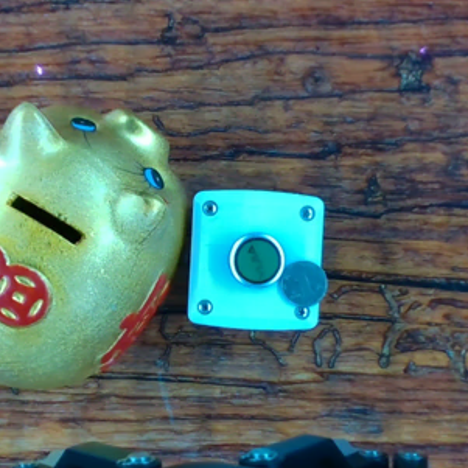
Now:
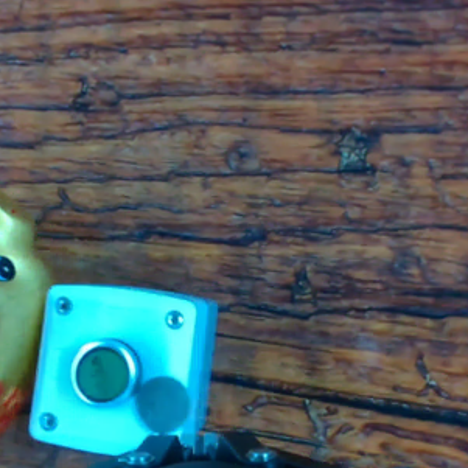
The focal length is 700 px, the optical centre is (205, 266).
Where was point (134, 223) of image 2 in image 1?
[224, 143]
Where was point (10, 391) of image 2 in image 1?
[166, 284]
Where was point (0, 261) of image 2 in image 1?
[152, 173]
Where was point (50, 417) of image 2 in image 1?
[206, 303]
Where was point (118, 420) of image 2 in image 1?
[267, 299]
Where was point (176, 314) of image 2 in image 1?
[308, 209]
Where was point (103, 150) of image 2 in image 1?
[192, 79]
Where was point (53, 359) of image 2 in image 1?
[205, 254]
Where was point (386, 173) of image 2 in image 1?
[438, 90]
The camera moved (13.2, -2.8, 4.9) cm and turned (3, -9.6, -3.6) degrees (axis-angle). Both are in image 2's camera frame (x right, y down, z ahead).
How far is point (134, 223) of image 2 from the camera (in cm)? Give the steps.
Match in image 1: (224, 143)
Lens distortion: small
Without the rotation = (224, 143) rotated by (-3, 9.6, 3.6) degrees = (349, 184)
Disparity in x = 349 - 134 = 215 px
Pixels from centre = 349 - 205 = 144 px
Depth = (focal length × move right - pixels from centre × move ahead) / disparity = (700 × 13.2 - 144 × 4.9) / 215 = (9240 - 705.6) / 215 = 8534.4 / 215 = 39.7 cm
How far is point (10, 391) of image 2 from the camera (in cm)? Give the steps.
Match in image 1: (166, 284)
Lens distortion: small
Without the rotation = (166, 284) rotated by (-3, 9.6, 3.6) degrees = (281, 322)
Disparity in x = 281 - 10 = 271 px
Pixels from centre = 281 - 205 = 76 px
Depth = (focal length × move right - pixels from centre × move ahead) / disparity = (700 × 13.2 - 76 × 4.9) / 271 = (9240 - 372.4) / 271 = 8867.6 / 271 = 32.7 cm
